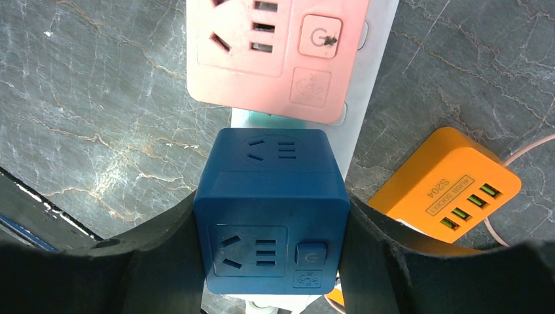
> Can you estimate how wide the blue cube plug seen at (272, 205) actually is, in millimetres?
~58 millimeters
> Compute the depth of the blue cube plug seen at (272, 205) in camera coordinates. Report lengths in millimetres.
~105 millimeters
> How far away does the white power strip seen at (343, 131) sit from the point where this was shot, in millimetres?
~166 millimeters
